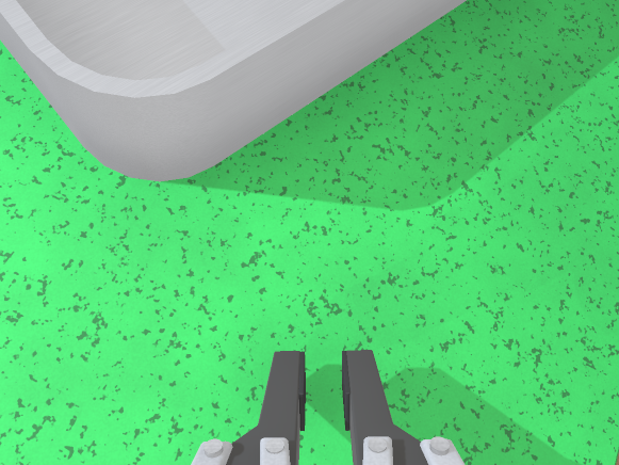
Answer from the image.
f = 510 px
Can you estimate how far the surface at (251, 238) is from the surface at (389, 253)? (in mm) roughly 53 millimeters
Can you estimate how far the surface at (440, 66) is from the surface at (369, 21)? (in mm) roughly 56 millimeters
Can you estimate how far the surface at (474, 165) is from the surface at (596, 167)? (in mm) roughly 57 millimeters
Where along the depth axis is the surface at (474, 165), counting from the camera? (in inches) roughly 8.4 inches
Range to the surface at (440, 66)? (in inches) roughly 8.9 inches
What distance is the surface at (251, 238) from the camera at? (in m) roughly 0.188 meters
